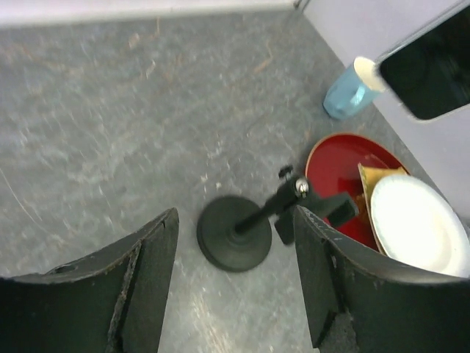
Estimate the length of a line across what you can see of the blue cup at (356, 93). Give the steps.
True span: about 7.6 cm
Edge pixels: (339, 76), (367, 104)
Span in pixels = sqrt((367 - 339)^2 + (104 - 76)^2) = 40 px
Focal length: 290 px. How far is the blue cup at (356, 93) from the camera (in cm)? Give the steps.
Depth = focal length * true span / span in pixels = 290 * 7.6 / 40 = 55.1 cm
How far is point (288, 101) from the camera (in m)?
0.588
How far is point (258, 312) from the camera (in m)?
0.383
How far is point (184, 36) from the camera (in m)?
0.552
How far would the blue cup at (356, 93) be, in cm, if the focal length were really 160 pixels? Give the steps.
Depth = focal length * true span / span in pixels = 160 * 7.6 / 40 = 30.4 cm
